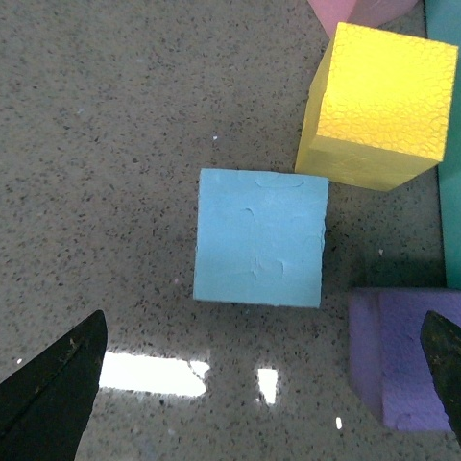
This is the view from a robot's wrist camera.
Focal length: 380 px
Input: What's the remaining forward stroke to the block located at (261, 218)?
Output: 6.9cm
